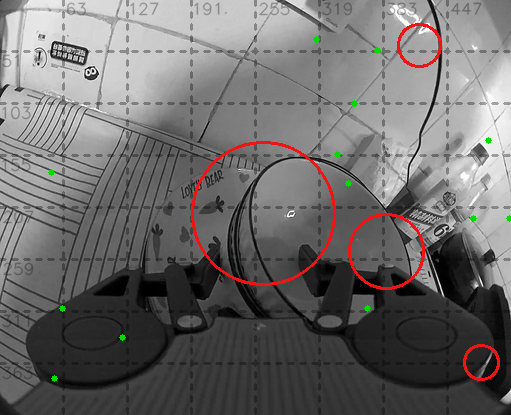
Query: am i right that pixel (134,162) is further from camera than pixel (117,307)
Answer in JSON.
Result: {"value": true}
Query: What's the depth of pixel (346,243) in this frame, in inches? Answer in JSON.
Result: {"value_in": 7.3}
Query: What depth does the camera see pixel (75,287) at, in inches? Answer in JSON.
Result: {"value_in": 4.6}
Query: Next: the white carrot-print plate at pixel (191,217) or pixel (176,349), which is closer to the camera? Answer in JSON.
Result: {"value": "pixel (176,349)"}
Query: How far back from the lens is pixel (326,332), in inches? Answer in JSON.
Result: {"value_in": 2.4}
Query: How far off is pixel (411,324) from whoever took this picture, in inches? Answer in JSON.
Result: {"value_in": 2.2}
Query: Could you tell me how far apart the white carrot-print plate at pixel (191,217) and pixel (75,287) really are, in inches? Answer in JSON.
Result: {"value_in": 3.9}
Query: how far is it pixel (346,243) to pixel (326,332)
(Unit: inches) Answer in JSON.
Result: {"value_in": 5.3}
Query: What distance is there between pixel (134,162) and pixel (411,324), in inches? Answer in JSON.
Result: {"value_in": 9.0}
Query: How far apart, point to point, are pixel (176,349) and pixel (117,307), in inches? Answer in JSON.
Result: {"value_in": 1.0}
